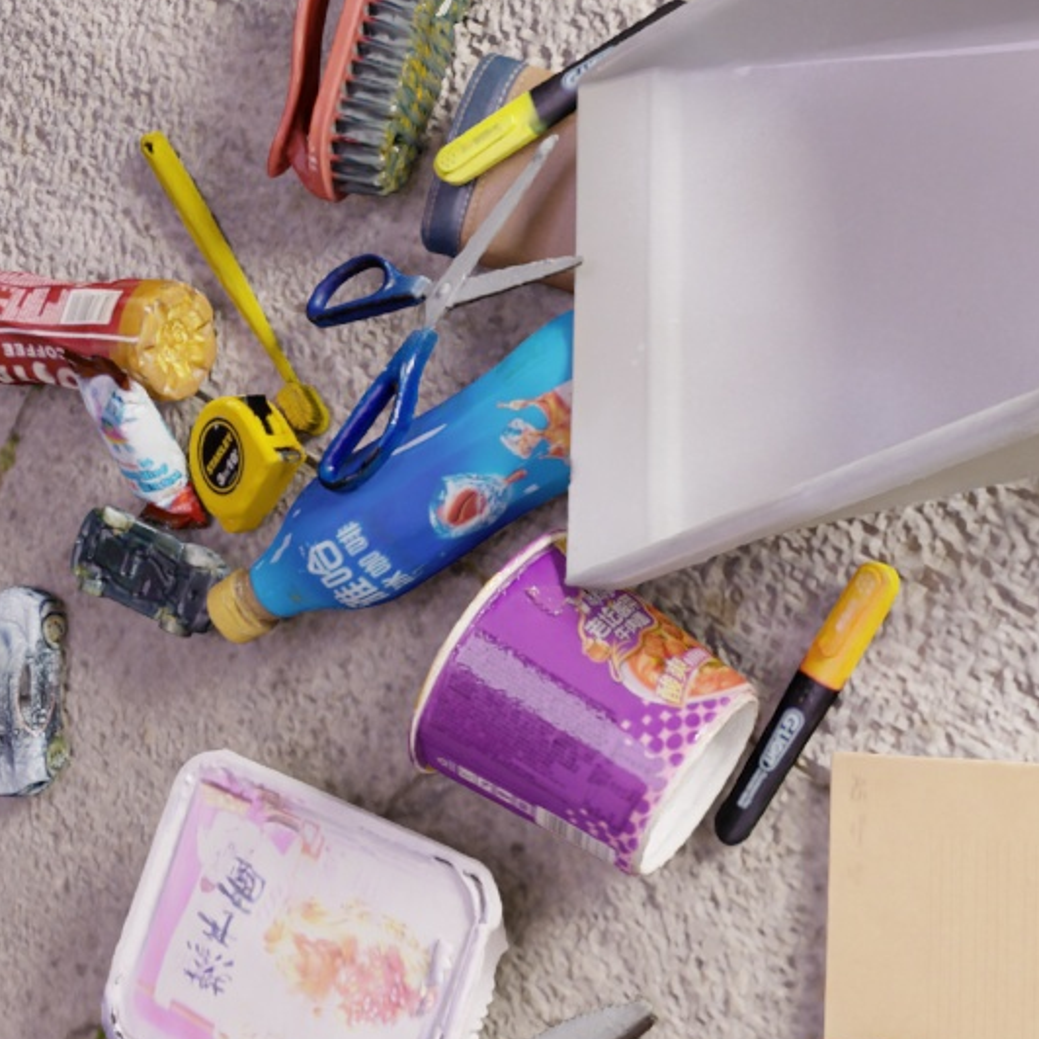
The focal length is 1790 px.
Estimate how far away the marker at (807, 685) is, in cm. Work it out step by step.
Edge pixels: (888, 565), (721, 843)
True size across the view ≈ 12.3 cm
Apparent size = √((888 - 721)² + (843 - 565)²) = 324 px
Distance from the camera = focal length × true size / apparent size = 1790 × 12.3 / 324 = 68.0 cm
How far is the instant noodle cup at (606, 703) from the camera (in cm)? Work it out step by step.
Edge pixels: (458, 619), (708, 814)
True size across the view ≈ 12.0 cm
Apparent size = √((708 - 458)² + (814 - 619)²) = 317 px
Distance from the camera = focal length × true size / apparent size = 1790 × 12.0 / 317 = 67.8 cm
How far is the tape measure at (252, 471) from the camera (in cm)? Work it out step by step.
Edge pixels: (247, 395), (246, 532)
True size across the view ≈ 6.3 cm
Apparent size = √((247 - 246)² + (532 - 395)²) = 137 px
Distance from the camera = focal length × true size / apparent size = 1790 × 6.3 / 137 = 82.3 cm
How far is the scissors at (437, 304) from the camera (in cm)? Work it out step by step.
Edge pixels: (556, 135), (334, 488)
True size across the view ≈ 17.2 cm
Apparent size = √((556 - 334)² + (488 - 135)²) = 417 px
Distance from the camera = focal length × true size / apparent size = 1790 × 17.2 / 417 = 73.8 cm
